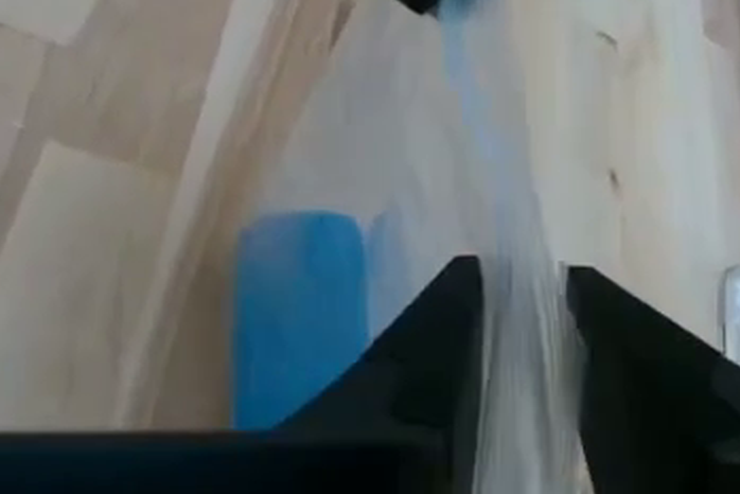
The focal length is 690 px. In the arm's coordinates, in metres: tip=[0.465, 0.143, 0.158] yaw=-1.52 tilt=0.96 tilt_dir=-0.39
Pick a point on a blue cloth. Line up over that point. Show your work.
Blue cloth: at (276, 365)
Spot straight below the gripper: (256, 408)
Offset right in the image ≈ 0.003 m
Offset up in the image ≈ 0.013 m
Image right, in the arm's axes = (cos(yaw), sin(yaw)) = (cos(-1.52), sin(-1.52)) = (0.051, -0.999)
Image up, in the arm's axes = (-sin(yaw), cos(yaw)) = (0.999, 0.051)
Move = offset right * image right + offset up * image up = 0.003 * (0.051, -0.999) + 0.013 * (0.999, 0.051) = (0.013, -0.002) m
Target = tip + move = (0.465, 0.143) + (0.013, -0.002) = (0.478, 0.141) m
Length of the move = sqrt(0.013^2 + (-0.002)^2) = 0.013 m
Lined up before the move (within 0.02 m)? 0.013 < 0.02, so yes
